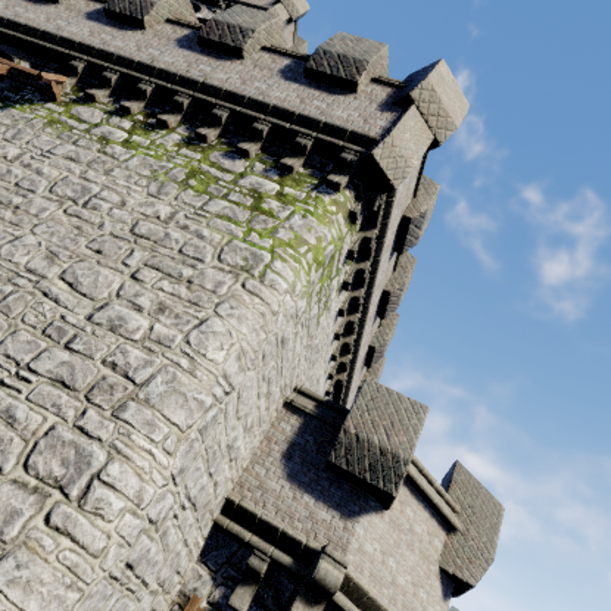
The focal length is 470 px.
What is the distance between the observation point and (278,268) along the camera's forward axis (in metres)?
7.55

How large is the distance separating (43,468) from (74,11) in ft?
40.5

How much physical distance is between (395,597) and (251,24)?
12668mm

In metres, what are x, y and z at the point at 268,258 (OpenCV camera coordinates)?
(-0.59, -0.79, 7.55)

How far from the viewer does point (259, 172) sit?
29.3 feet

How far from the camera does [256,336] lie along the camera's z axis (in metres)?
7.06

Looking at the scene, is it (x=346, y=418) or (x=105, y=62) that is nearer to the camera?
(x=346, y=418)

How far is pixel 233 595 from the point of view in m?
8.29

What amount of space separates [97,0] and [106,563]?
45.9ft

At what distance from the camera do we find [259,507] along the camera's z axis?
8.83 m

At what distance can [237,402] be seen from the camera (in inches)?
283

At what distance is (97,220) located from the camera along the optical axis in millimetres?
7911

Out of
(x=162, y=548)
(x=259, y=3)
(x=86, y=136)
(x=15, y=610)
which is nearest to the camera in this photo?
(x=15, y=610)

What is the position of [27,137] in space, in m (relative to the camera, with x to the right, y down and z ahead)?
(-5.55, -3.39, 9.27)

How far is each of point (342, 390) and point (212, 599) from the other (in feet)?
26.6

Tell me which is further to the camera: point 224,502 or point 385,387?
point 385,387

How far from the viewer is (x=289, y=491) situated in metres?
9.02

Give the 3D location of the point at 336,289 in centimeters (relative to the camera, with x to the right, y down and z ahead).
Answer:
(67, -40, 1018)

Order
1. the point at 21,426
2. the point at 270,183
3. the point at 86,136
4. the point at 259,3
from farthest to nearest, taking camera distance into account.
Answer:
the point at 259,3, the point at 86,136, the point at 270,183, the point at 21,426

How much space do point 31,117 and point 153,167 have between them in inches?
129

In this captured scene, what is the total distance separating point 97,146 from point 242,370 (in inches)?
224

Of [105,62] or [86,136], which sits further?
[105,62]

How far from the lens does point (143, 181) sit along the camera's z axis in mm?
8591
